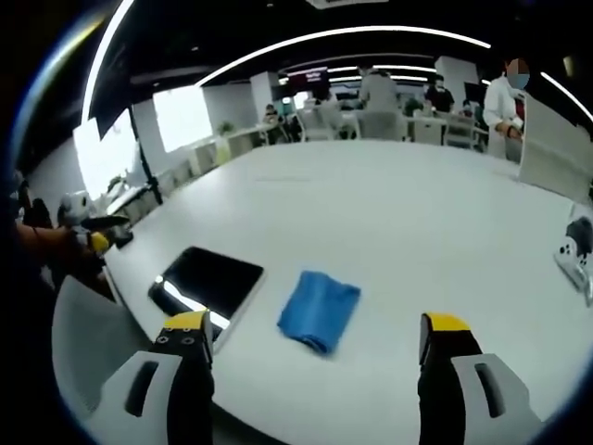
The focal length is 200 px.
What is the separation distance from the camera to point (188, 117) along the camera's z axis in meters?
4.366

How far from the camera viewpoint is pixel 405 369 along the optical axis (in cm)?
14.8

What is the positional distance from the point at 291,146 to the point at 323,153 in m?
0.344

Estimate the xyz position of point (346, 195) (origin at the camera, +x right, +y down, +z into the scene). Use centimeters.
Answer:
(10.1, -7.9, 48.5)

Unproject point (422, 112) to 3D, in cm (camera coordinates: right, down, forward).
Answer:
(179.7, -175.3, 223.8)

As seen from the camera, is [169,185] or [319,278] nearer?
[319,278]

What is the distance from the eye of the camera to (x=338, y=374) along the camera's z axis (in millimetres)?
162

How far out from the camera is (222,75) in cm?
451.7

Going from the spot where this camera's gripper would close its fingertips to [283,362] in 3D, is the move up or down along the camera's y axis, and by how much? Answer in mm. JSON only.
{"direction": "down", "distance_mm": 99}

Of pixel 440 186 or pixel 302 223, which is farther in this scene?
pixel 440 186

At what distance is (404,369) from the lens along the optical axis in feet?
0.486

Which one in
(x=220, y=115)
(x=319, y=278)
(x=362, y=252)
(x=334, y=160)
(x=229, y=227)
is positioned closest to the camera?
(x=319, y=278)

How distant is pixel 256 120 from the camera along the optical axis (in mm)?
6401

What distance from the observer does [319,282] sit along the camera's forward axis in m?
0.248

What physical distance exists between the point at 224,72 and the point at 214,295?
6.928 meters

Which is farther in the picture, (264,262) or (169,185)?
(169,185)

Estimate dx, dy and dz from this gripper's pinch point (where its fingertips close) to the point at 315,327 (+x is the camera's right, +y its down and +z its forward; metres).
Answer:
(-0.001, 0.053, 0.061)

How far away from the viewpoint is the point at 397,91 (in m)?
1.737

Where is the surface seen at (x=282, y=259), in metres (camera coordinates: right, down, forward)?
(-0.041, 0.056, 0.328)

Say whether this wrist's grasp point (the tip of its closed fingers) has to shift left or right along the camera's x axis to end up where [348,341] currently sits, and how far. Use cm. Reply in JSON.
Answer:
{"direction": "right", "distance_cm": 3.8}

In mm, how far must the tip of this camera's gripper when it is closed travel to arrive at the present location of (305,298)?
116

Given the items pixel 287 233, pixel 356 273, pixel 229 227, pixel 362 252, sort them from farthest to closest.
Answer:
pixel 229 227
pixel 287 233
pixel 362 252
pixel 356 273

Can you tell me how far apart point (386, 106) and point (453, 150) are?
1530 millimetres

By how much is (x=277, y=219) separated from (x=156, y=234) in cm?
43.2

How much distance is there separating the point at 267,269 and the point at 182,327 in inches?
9.21

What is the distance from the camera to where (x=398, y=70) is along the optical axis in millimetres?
3727

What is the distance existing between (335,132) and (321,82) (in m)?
1.167
